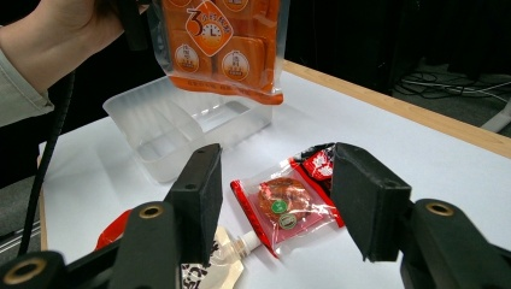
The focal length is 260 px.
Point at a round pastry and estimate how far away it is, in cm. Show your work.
Pixel: (285, 196)
Opposite edges: (267, 215), (299, 183)
Span in pixels = √((299 - 267)² + (215 - 183)²) = 45 px
Real span ≈ 5.4 cm
Distance from the camera = focal length × real span / span in pixels = 260 × 5.4 / 45 = 31.2 cm
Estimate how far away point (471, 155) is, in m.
0.34
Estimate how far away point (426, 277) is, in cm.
6.1
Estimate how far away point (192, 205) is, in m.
0.07
